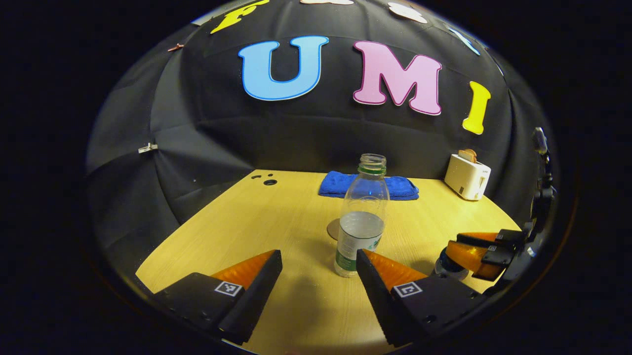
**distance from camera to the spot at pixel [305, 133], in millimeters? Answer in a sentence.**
The spot at pixel [305, 133] sits 516 millimeters from the camera.

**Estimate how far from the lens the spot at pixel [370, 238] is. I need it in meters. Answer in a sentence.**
The distance from the camera to the spot at pixel [370, 238] is 0.163 meters.

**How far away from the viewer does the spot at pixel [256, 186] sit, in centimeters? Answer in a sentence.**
In camera coordinates, the spot at pixel [256, 186] has a depth of 52.6 centimeters.

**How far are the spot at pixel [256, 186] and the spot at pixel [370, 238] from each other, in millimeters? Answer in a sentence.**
The real-world distance between the spot at pixel [256, 186] and the spot at pixel [370, 238] is approximately 460 millimeters.

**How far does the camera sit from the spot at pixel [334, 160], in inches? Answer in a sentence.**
The camera sees the spot at pixel [334, 160] at a depth of 22.7 inches.

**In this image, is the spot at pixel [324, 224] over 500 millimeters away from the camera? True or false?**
False

